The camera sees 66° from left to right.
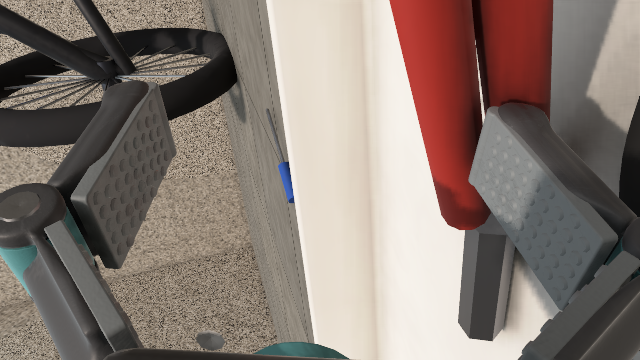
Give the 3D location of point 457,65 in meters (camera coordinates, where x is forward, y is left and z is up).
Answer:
(0.109, -0.030, 0.025)

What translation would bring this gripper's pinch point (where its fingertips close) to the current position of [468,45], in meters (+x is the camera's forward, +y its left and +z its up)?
(-0.029, -0.028, 0.014)

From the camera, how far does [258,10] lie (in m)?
0.83

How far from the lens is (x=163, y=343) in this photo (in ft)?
10.90

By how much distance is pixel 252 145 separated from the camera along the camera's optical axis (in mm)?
1644

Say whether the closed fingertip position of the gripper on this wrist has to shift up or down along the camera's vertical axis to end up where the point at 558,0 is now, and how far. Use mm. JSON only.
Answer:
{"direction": "up", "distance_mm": 39}

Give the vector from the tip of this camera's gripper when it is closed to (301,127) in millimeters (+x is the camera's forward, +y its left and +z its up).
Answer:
(197, 17, 20)

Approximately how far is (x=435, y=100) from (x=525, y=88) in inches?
0.85

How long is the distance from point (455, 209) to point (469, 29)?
7.5 centimetres

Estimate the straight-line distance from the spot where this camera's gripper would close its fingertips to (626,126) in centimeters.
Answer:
8.0

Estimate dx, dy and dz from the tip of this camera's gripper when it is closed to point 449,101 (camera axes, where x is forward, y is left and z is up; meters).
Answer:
(-0.018, -0.027, 0.003)

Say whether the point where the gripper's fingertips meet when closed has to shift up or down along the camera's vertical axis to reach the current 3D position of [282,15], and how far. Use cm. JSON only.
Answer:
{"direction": "up", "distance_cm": 8.3}

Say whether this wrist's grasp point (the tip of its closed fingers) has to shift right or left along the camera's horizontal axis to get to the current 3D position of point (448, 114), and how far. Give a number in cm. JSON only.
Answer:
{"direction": "right", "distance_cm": 2.7}

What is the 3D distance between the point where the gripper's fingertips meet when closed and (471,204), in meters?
0.06

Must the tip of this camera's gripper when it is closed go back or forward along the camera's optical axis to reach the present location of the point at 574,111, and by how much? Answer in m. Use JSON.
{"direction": "forward", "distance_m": 0.018}

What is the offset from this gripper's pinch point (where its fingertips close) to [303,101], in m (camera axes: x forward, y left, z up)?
(0.189, 0.015, 0.036)

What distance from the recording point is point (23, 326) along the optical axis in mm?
3577

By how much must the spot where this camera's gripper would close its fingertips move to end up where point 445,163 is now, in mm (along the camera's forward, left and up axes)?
(6, -32, -11)

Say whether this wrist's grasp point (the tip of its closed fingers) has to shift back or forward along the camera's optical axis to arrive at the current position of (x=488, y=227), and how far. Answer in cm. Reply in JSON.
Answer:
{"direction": "forward", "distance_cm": 5.9}
